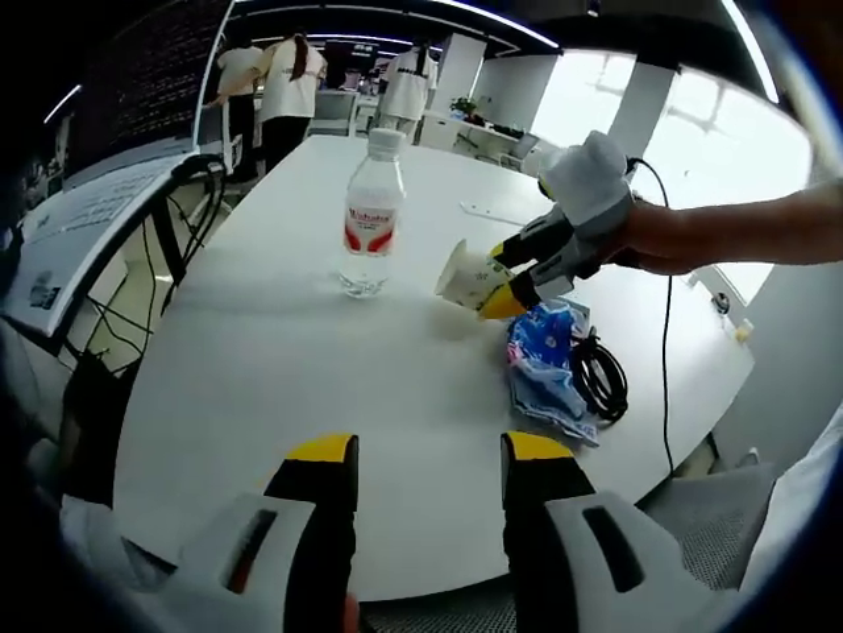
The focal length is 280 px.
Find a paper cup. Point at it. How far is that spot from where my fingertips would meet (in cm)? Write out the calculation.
Where the fingertips would meet: pixel (424, 421), depth ≈ 12.4 cm
Paper cup: pixel (472, 276), depth ≈ 26.4 cm
Forward = object depth - fingertip depth = 26.4 - 12.4 = 14.0 cm
Right of the fingertips ≈ 4.3 cm
Down from the fingertips ≈ -8.7 cm
Total distance = √(forward² + right² + down²) = √(14.0² + 4.3² + (-8.7)²) = 17.0 cm
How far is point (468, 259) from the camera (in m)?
0.264
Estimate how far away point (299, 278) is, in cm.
29.9
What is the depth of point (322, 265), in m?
0.323
